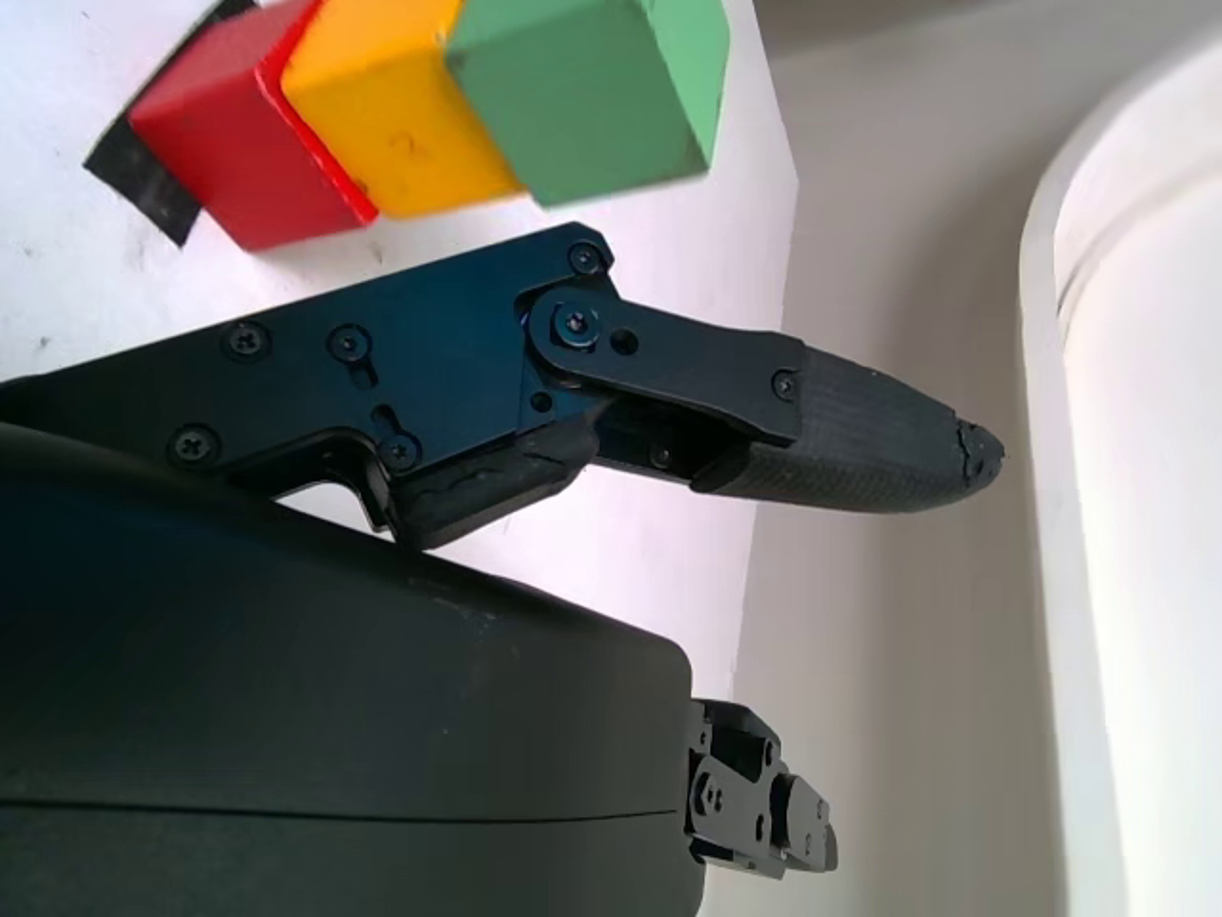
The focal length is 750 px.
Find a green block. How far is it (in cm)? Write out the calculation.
Pixel: (596, 94)
Edges: (472, 103), (720, 103)
Span in pixels = 720 − 472 = 248 px
Physical span ≈ 6.1 cm
Distance from the camera = focal length × physical span ÷ span in pixels = 750 × 6.1 ÷ 248 = 18.4 cm
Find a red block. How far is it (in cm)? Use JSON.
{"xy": [214, 119], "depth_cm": 18.8}
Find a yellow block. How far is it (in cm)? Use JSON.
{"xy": [367, 81], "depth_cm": 17.4}
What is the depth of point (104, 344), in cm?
19.1
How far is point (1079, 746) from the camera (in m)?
0.590
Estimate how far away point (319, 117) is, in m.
0.186
